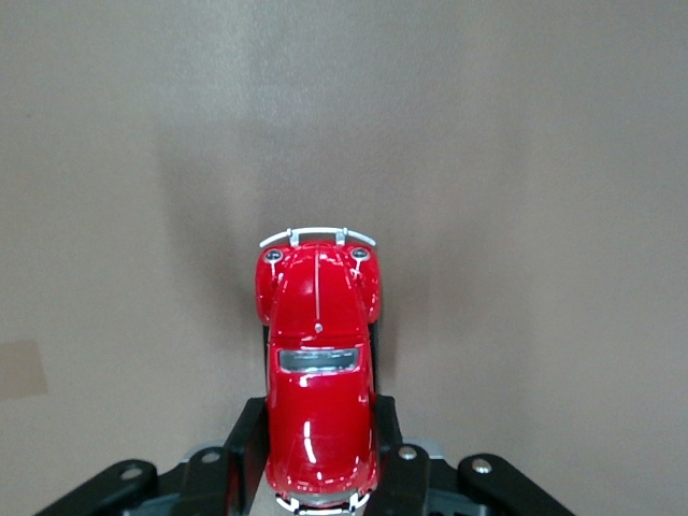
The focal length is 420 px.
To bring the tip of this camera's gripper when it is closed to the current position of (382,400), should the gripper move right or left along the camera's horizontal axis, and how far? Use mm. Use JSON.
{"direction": "right", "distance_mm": 23}

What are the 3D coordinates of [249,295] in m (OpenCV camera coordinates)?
(-0.039, 0.013, 0.166)

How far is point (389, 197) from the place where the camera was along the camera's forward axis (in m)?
0.163

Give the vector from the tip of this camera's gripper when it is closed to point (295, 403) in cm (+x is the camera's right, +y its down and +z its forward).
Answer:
(-0.7, -1.6, -2.9)

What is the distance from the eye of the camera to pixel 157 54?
152mm

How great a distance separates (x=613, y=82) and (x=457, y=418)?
5.88 inches

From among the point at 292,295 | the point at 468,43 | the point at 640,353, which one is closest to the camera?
the point at 292,295

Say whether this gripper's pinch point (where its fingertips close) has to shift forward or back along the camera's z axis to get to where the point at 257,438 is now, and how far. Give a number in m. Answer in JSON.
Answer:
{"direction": "back", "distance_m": 0.025}

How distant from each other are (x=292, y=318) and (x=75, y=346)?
9.7 cm

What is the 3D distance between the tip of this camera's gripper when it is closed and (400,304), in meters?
0.056

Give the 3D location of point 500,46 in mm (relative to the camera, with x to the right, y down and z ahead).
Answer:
(58, -82, 158)

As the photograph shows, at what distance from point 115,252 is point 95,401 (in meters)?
0.063

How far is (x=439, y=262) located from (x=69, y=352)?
15.3 centimetres

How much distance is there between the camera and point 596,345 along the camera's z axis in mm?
175

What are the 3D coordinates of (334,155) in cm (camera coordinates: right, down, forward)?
(-0.5, -4.1, 16.0)

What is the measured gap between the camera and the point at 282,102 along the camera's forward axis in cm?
15.7

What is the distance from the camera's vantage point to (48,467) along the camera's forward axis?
0.563 ft

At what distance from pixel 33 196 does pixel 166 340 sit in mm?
74

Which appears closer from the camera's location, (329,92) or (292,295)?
(292,295)

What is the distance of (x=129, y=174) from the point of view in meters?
0.158

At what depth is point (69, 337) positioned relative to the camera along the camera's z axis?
6.49 inches

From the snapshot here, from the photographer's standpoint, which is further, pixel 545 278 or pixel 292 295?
pixel 545 278

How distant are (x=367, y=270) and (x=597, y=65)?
0.121 metres

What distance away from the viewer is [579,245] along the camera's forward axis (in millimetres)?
169

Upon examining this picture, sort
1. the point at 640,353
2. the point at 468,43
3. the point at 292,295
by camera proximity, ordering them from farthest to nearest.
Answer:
the point at 640,353 > the point at 468,43 > the point at 292,295

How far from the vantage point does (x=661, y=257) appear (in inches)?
6.76
